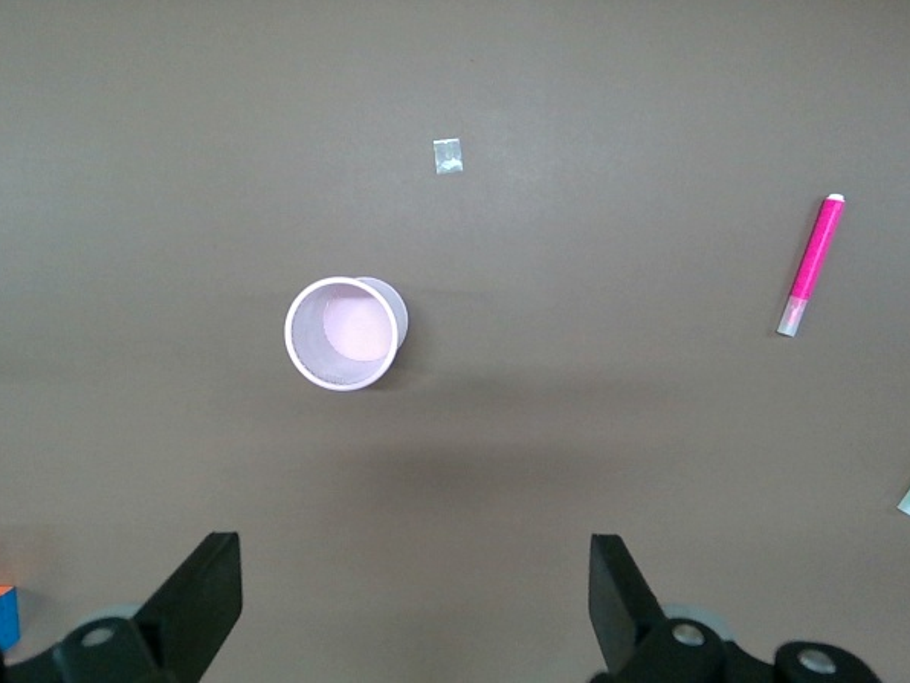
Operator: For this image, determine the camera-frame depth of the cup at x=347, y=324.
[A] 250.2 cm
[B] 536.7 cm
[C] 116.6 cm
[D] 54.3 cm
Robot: D
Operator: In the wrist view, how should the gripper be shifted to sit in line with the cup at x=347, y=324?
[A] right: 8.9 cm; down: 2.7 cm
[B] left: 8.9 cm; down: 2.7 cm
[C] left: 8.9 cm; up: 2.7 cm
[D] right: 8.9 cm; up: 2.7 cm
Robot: C
